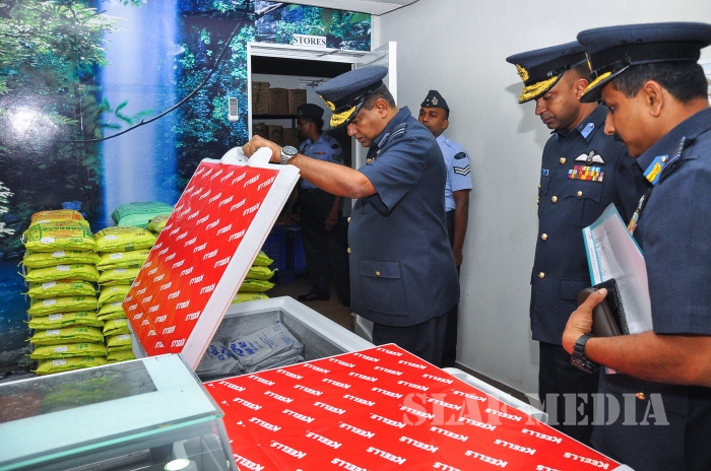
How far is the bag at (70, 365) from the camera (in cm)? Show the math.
Endpoints: (36, 369), (105, 358)
Actual size ≈ 34.2 cm
Size in pixels = √((105 - 36)² + (369 - 358)²) = 70 px
Focal length ≈ 530 px
Depth = focal length · actual size / size in pixels = 530 · 34.2 / 70 = 258.9 cm
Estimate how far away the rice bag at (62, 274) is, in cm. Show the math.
Endpoints: (25, 276), (99, 274)
Actual size ≈ 38.3 cm
Size in pixels = √((99 - 25)² + (276 - 274)²) = 74 px
Depth = focal length · actual size / size in pixels = 530 · 38.3 / 74 = 274.3 cm
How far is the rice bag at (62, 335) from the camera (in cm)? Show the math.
Endpoints: (29, 339), (103, 335)
Actual size ≈ 35.6 cm
Size in pixels = √((103 - 29)² + (339 - 335)²) = 74 px
Depth = focal length · actual size / size in pixels = 530 · 35.6 / 74 = 255.0 cm
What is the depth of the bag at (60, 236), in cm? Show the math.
Endpoints: (24, 237), (92, 236)
Actual size ≈ 32.1 cm
Size in pixels = √((92 - 24)² + (237 - 236)²) = 68 px
Depth = focal length · actual size / size in pixels = 530 · 32.1 / 68 = 250.2 cm
